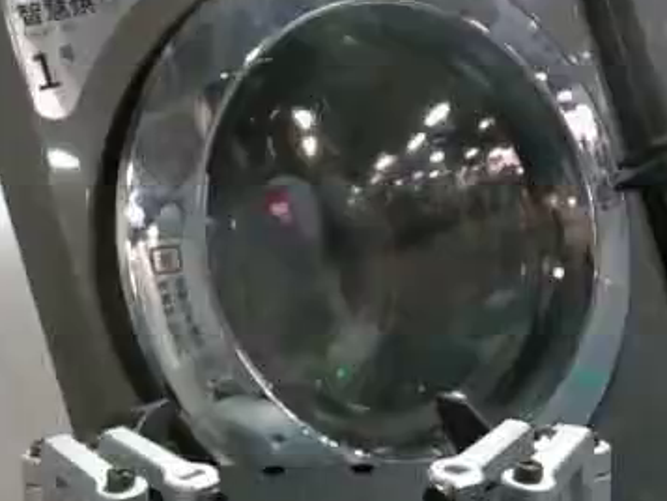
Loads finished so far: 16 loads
**What distance separates the door at <374, 199> from the camera, in m? Just the number.**
0.617

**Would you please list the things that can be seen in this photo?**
A round glass door on a grey machine, stickers with writing, and two white gripper jaws are in view.

**How long would a straight line from the spot at pixel <613, 328> to the spot at pixel <378, 12> be, in m? Just the number.**
0.370

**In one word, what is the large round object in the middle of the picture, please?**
Door

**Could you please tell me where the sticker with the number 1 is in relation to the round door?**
Above and left of it

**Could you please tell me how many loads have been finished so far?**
So far, 16 loads have been finished.

**Estimate depth: the spot at pixel <533, 356>. I need it in m. Just the number.**
0.614

**Please estimate how far the spot at pixel <525, 344> lies from the door at <374, 199>. I need it in m. Just the number.**
0.205

